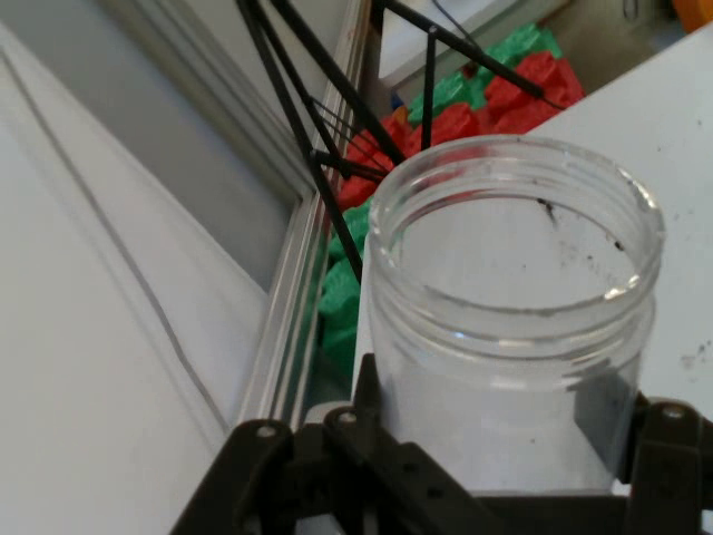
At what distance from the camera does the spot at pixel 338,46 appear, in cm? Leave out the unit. 189.1
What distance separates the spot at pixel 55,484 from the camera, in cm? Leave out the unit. 58.3
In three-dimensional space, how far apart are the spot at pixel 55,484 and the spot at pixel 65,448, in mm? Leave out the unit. 35
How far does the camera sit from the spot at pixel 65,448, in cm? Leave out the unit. 60.8
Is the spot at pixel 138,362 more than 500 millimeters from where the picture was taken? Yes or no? Yes
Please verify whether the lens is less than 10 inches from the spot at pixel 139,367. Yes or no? No
